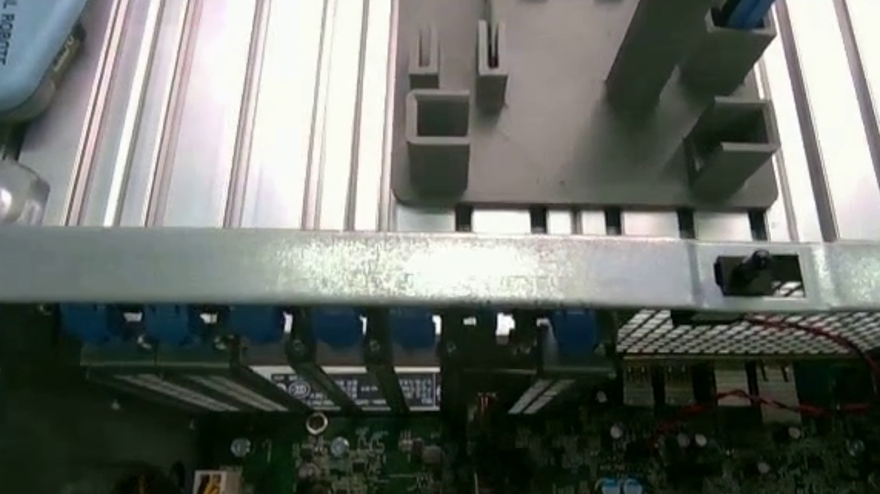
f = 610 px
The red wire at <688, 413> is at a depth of 26 cm.
